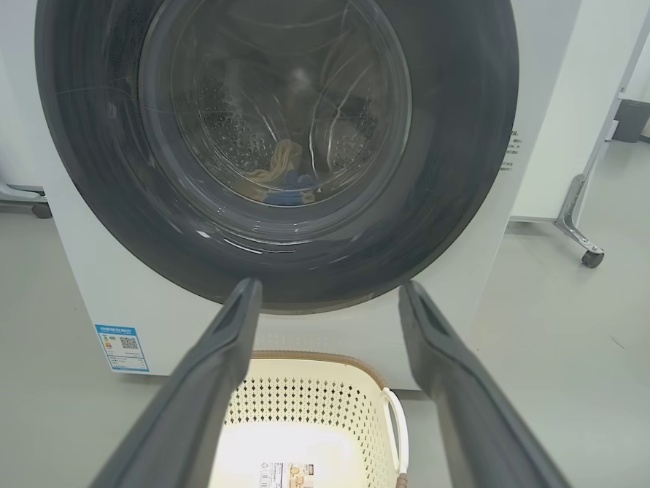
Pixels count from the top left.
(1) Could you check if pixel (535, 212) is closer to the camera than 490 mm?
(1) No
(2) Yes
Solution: 1
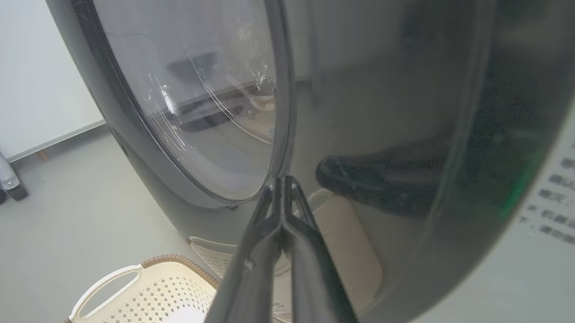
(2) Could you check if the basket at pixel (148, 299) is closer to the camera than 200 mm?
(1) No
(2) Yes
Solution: 1
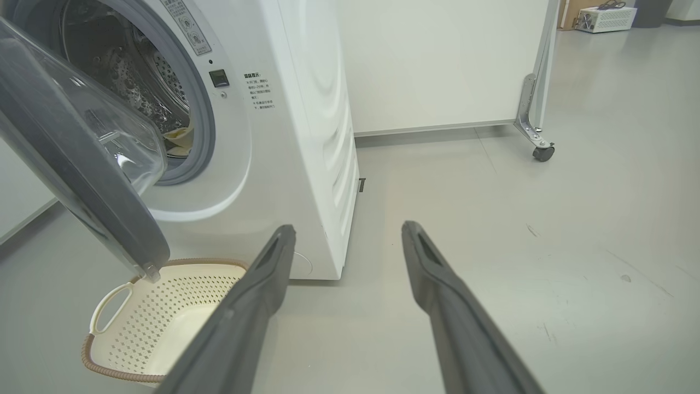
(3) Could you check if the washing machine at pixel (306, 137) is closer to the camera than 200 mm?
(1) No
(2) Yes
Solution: 1
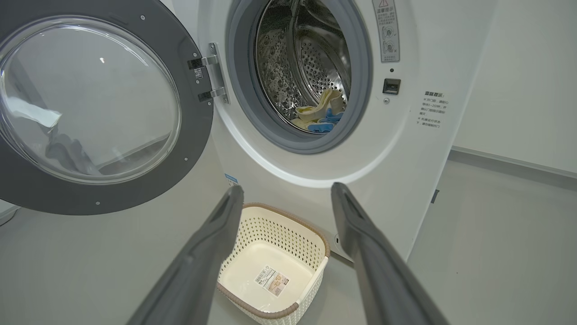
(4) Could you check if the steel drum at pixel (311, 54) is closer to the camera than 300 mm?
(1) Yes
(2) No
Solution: 2
